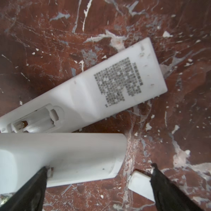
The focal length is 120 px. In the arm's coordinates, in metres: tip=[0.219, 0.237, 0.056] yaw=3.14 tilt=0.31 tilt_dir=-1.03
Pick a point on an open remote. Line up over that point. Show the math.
Open remote: at (88, 95)
Spot straight below the gripper: (98, 163)
Error right in the image ~ -0.012 m
Error up in the image ~ 0.055 m
Image right, in the arm's axes = (cos(yaw), sin(yaw)) = (cos(3.14), sin(3.14)) = (-1.000, 0.002)
Image up, in the arm's axes = (-sin(yaw), cos(yaw)) = (-0.002, -1.000)
Move = error right * image right + error up * image up = -0.012 * (-1.000, 0.002) + 0.055 * (-0.002, -1.000) = (0.012, -0.055) m
Goal = tip + move = (0.219, 0.237) + (0.012, -0.055) = (0.231, 0.182) m
Distance to move = sqrt(0.012**2 + (-0.055)**2) = 0.056 m
Already lined up (within 0.02 m)? 0.056 >= 0.02, so no
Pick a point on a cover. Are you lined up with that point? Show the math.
Cover: at (141, 182)
Spot straight below the gripper: (98, 163)
Error right in the image ~ 0.046 m
Error up in the image ~ -0.044 m
Image right, in the arm's axes = (cos(yaw), sin(yaw)) = (cos(3.14), sin(3.14)) = (-1.000, 0.002)
Image up, in the arm's axes = (-sin(yaw), cos(yaw)) = (-0.002, -1.000)
Move = error right * image right + error up * image up = 0.046 * (-1.000, 0.002) + (-0.044) * (-0.002, -1.000) = (-0.046, 0.044) m
Goal = tip + move = (0.219, 0.237) + (-0.046, 0.044) = (0.173, 0.281) m
Distance to move = sqrt((-0.046)**2 + 0.044**2) = 0.064 m
Lined up (within 0.02 m)? 0.064 >= 0.02, so no
